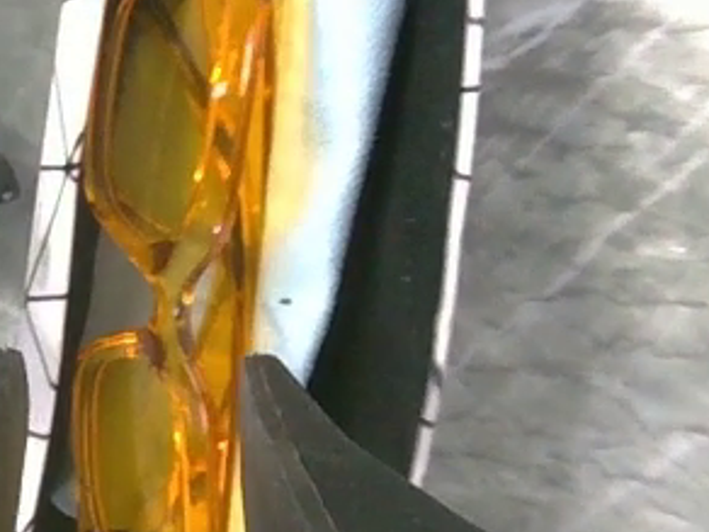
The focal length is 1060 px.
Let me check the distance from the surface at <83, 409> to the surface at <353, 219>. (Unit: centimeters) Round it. That's roughly 7 cm.
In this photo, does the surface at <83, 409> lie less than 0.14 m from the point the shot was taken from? no
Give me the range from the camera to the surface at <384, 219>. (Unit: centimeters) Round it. I'd estimate 20 cm.
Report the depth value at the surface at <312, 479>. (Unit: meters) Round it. The camera is 0.10 m from the surface at <312, 479>.
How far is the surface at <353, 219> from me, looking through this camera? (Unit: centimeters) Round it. 20 cm.
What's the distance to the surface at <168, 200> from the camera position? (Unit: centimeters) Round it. I'd estimate 20 cm.
